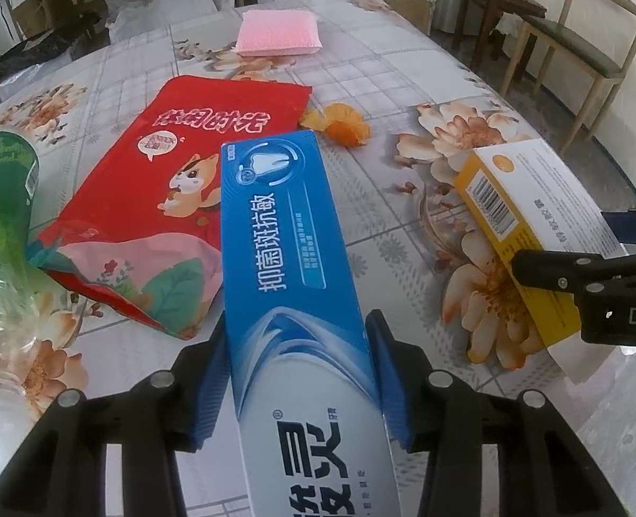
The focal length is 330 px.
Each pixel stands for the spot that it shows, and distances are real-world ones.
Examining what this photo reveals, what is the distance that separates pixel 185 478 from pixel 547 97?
6.001ft

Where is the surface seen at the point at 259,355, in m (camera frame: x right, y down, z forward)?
(-0.018, 0.031, 0.101)

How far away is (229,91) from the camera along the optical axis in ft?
0.771

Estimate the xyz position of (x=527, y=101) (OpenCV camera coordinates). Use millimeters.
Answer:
(963, -685, 1129)

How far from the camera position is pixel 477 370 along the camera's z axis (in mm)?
138

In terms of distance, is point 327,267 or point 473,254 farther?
point 473,254

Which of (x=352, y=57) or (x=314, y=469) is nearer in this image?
(x=314, y=469)

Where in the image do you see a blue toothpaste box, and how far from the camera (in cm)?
[295, 282], 11.2 cm

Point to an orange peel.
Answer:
(343, 123)

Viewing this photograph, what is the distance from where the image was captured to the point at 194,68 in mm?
277

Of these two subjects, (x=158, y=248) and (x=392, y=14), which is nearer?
(x=158, y=248)

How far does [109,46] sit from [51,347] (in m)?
0.456

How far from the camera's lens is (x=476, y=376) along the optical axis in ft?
0.447

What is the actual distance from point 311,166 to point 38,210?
0.219m

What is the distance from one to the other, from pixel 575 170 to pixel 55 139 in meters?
1.439

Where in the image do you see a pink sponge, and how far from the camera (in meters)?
(278, 33), 0.269 meters

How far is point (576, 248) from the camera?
130mm

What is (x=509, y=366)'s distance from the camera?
13.8 cm

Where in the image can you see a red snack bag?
[162, 197]

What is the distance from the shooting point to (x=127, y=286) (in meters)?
0.144

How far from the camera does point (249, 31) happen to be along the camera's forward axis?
268 mm
